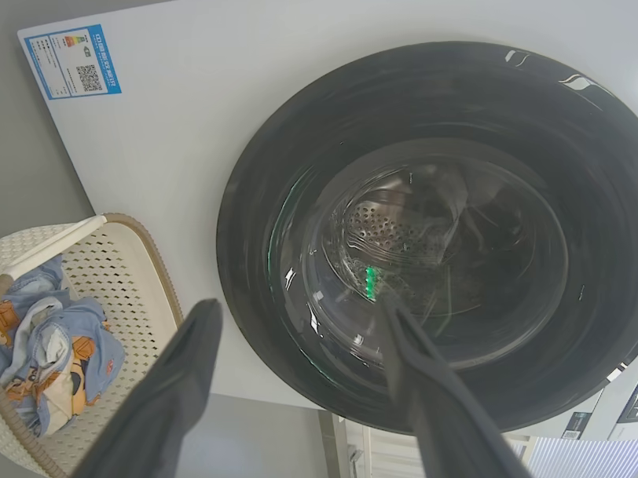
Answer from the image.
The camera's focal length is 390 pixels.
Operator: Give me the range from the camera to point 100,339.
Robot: 43.8 cm
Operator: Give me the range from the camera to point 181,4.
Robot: 33.8 cm
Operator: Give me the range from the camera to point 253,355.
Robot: 58.4 cm
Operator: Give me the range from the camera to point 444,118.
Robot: 33.8 cm
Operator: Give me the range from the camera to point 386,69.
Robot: 31.3 cm
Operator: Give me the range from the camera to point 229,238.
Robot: 42.6 cm
